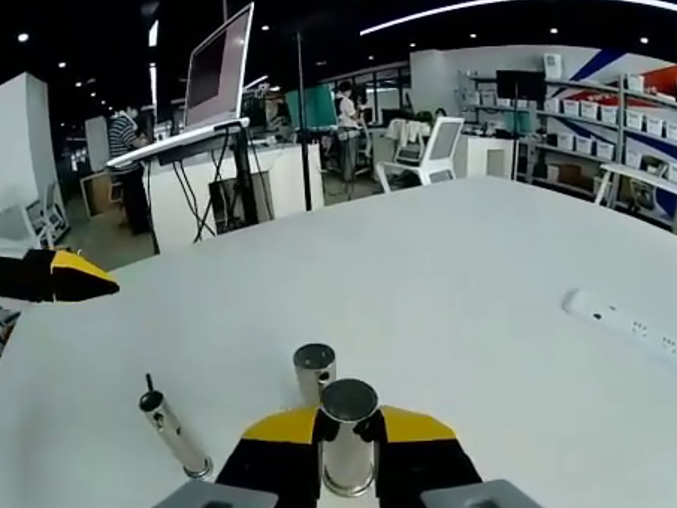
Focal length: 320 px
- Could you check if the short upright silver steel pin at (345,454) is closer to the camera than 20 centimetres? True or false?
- True.
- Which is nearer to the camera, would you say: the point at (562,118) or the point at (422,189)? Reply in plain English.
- For the point at (562,118) versus the point at (422,189), closer to the camera is the point at (422,189).
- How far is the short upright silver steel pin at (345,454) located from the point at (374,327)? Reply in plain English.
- The vector from the short upright silver steel pin at (345,454) to the point at (374,327) has a length of 15.7 centimetres.
